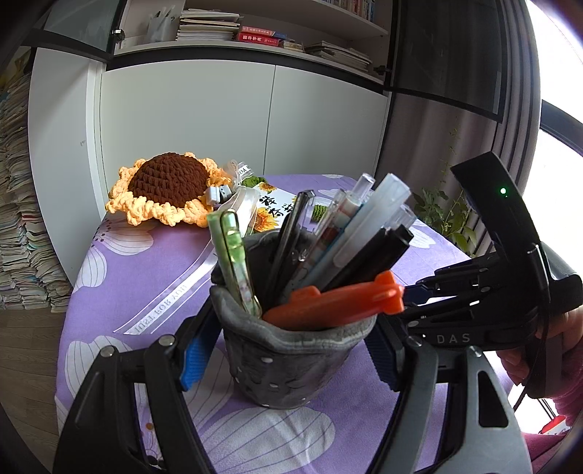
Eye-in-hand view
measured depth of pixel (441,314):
11.1 cm
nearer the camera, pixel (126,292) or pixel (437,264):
pixel (126,292)
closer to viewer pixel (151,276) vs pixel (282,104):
pixel (151,276)
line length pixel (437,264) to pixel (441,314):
22.4 cm
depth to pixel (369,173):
95.2 cm
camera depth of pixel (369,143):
85.9 cm
